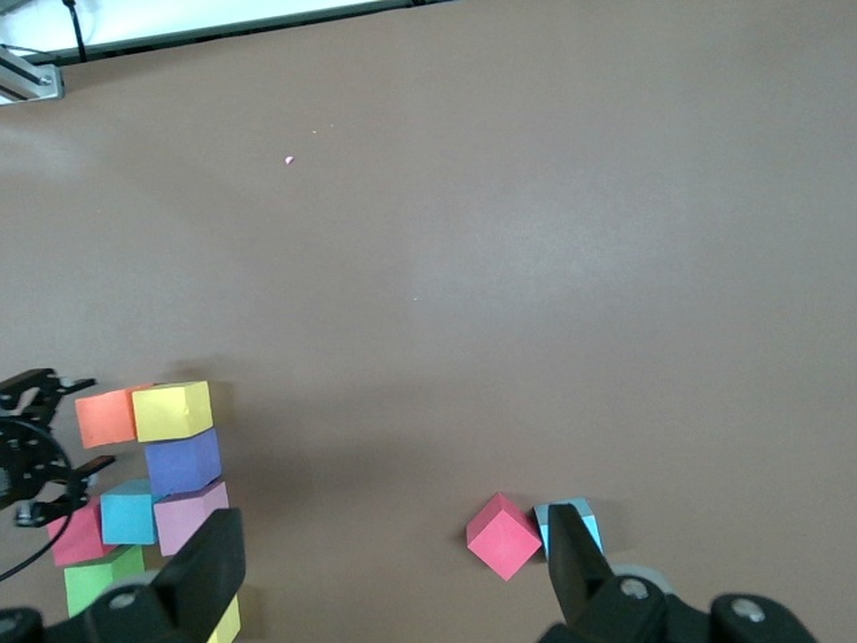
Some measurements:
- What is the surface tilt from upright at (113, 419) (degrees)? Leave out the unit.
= 87
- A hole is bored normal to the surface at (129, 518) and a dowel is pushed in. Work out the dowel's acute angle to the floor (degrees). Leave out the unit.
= 88
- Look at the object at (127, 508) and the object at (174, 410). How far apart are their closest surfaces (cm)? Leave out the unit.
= 6.1
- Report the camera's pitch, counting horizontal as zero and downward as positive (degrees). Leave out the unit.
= 86
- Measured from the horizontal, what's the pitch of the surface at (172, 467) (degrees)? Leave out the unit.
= 1
